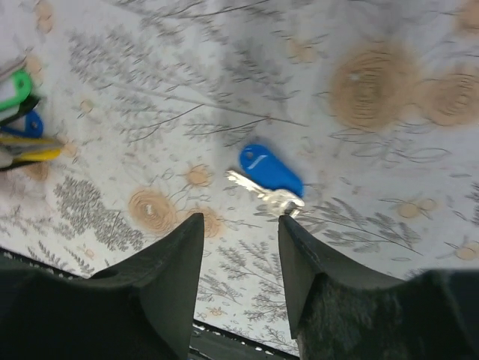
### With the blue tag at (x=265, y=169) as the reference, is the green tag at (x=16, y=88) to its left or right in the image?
Left.

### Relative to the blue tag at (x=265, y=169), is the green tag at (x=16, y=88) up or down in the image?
Up.

